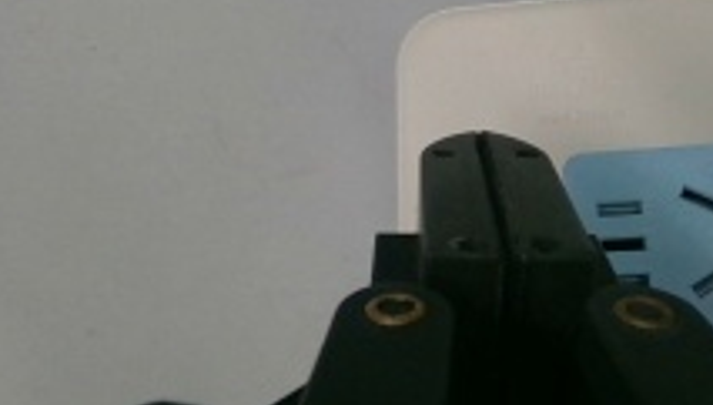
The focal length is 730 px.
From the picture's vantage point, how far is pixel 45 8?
0.688 ft

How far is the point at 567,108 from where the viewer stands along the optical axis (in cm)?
13.2

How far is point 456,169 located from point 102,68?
0.138m

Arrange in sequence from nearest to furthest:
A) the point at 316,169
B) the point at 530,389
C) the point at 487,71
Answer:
1. the point at 530,389
2. the point at 487,71
3. the point at 316,169

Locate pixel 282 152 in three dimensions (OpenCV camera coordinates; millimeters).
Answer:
(-18, -13, 179)

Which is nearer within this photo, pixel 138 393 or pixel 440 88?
pixel 440 88

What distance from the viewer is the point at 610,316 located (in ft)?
0.221

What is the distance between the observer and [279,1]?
188mm

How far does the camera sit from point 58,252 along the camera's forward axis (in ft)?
0.628

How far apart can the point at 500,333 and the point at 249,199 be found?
11.3 cm

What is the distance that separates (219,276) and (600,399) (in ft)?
0.411

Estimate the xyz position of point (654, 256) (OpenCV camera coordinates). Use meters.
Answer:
(0.051, 0.009, 0.123)

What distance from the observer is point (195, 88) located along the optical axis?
19.0 centimetres

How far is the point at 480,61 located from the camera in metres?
0.139

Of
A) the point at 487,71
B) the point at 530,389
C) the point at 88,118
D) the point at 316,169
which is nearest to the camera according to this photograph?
the point at 530,389

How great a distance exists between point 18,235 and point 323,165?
0.275 feet

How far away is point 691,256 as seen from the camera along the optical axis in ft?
0.397

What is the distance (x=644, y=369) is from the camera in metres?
0.060

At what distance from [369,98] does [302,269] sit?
43mm

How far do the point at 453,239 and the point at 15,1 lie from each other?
0.186 metres

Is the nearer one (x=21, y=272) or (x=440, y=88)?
(x=440, y=88)

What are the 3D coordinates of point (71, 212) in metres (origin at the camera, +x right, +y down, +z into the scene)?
(-0.073, 0.002, 0.193)

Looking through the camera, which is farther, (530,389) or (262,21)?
(262,21)
